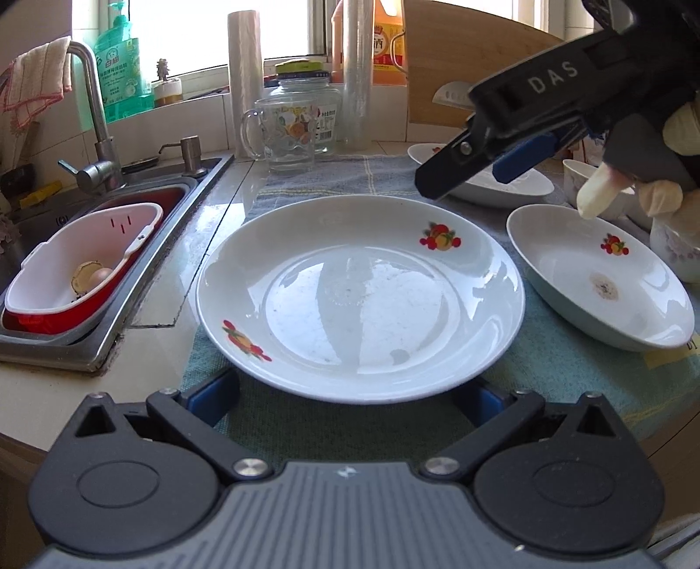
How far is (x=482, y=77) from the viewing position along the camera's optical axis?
1.352 ft

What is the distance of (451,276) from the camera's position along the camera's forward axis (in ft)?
0.643

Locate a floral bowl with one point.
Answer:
[676, 250]

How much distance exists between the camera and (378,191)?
329mm

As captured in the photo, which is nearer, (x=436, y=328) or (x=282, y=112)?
(x=436, y=328)

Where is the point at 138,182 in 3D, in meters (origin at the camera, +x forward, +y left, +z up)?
(0.435, 0.343, 0.184)

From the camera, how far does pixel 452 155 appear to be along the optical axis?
0.126m

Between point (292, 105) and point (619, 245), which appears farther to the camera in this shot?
point (292, 105)

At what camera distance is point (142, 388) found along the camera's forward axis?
14.2cm

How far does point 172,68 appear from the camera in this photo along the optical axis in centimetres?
51.2

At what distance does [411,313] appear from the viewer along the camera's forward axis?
17.6cm

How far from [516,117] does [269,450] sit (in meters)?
0.149

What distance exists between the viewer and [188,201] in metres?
0.308

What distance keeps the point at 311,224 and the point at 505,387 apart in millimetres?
160

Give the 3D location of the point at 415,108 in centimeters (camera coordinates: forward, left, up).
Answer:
(42.6, -10.4, 28.0)

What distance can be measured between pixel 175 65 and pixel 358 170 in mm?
540

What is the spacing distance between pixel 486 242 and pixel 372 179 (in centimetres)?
20.1

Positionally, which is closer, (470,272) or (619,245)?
(470,272)
